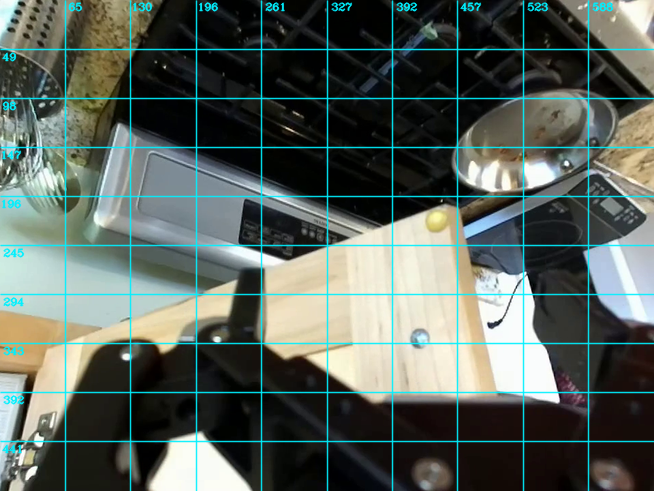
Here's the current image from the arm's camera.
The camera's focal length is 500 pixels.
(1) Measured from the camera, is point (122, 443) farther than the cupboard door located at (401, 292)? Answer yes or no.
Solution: no
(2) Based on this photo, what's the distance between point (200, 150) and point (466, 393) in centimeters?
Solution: 70.1 centimeters
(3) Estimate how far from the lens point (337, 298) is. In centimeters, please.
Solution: 24.9 centimeters
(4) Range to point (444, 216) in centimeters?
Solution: 23.0 centimeters
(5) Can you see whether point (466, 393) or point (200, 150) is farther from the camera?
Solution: point (200, 150)
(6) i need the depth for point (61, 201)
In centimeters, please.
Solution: 63.9 centimeters
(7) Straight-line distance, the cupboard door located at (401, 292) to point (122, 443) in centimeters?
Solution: 16.2 centimeters
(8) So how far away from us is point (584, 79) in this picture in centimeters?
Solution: 84.6 centimeters
